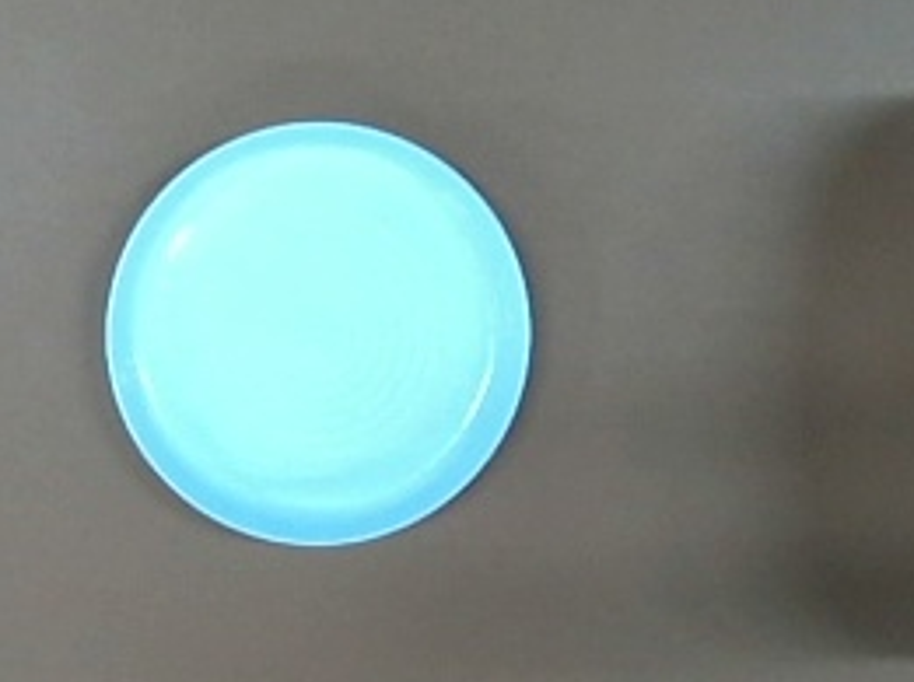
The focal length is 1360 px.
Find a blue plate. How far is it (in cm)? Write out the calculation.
Pixel: (316, 330)
Edge pixels: (106, 334), (530, 334)
Size in the image = 530 − 106 = 424 px
True size ≈ 18.6 cm
Distance = focal length × true size ÷ size in the image = 1360 × 18.6 ÷ 424 = 59.7 cm
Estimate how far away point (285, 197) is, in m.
0.599
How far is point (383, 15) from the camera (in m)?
0.598
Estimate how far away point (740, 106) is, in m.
0.604
